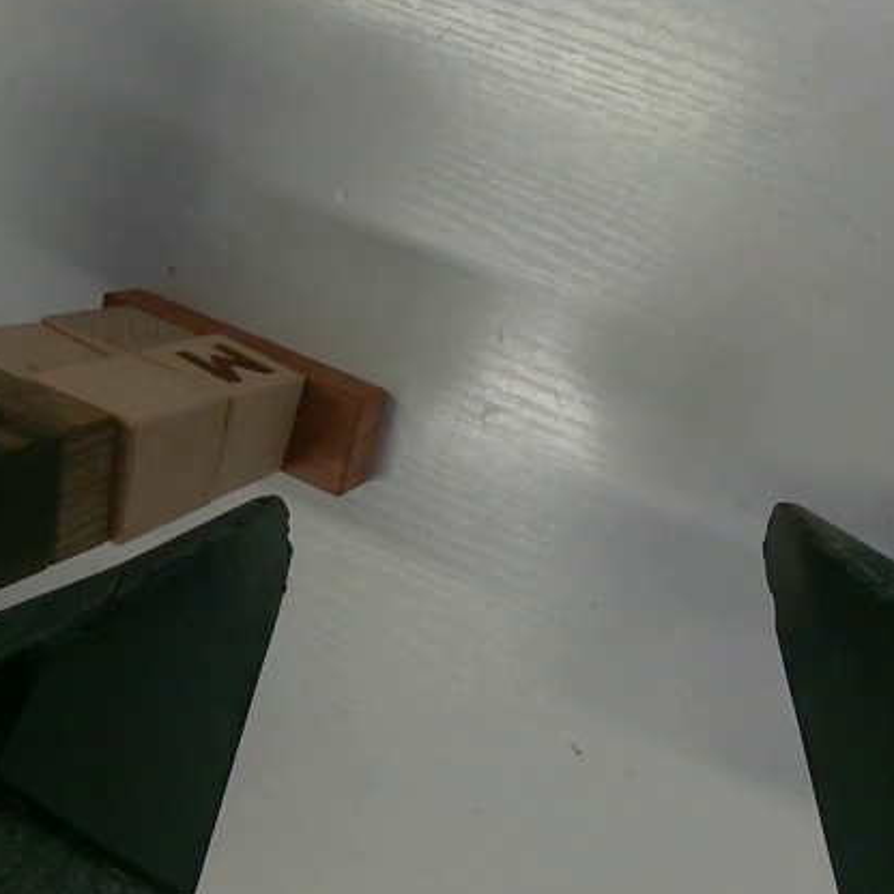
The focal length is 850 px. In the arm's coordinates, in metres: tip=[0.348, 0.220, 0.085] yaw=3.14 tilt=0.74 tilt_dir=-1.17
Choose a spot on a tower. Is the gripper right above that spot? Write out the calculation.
Tower: at (172, 422)
Where the gripper would land: (633, 434)
Gap right in the image ~ -0.084 m
Gap up in the image ~ 0.011 m
Image right, in the arm's axes = (cos(yaw), sin(yaw)) = (cos(3.14), sin(3.14)) = (-1.000, 0.002)
Image up, in the arm's axes = (-sin(yaw), cos(yaw)) = (-0.002, -1.000)
Move = gap right * image right + gap up * image up = -0.084 * (-1.000, 0.002) + 0.011 * (-0.002, -1.000) = (0.084, -0.011) m
Goal = tip + move = (0.348, 0.220) + (0.084, -0.011) = (0.432, 0.209) m
Length of the move = sqrt(0.084**2 + (-0.011)**2) = 0.085 m
Lined up (within 0.02 m)? 0.085 >= 0.02, so no
